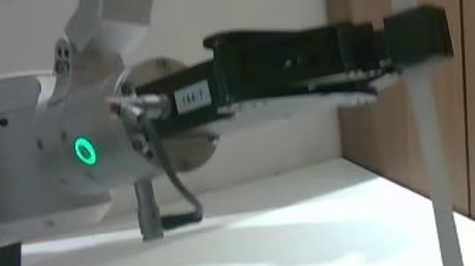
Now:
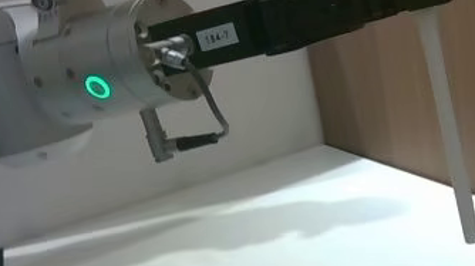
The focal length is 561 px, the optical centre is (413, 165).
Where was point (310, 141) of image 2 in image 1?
[328, 153]
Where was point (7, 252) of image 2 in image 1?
[25, 248]
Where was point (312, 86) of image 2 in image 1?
hidden
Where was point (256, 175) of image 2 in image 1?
[272, 186]
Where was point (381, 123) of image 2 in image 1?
[400, 144]
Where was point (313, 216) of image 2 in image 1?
[327, 237]
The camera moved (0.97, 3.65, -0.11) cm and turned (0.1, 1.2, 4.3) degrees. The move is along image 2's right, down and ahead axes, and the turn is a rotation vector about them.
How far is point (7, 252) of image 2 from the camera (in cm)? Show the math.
Same point in image 1: (25, 248)
Lens distortion: too large to triangulate
Depth by eye ≈ 74.9 cm
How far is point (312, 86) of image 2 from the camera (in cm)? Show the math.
Same point in image 1: hidden, so can't triangulate
Depth by eye ≈ 98.3 cm
